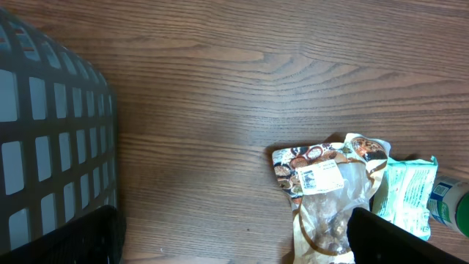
* **fingertip distance (the snack bag at column 327, row 172):** 22.3 centimeters.
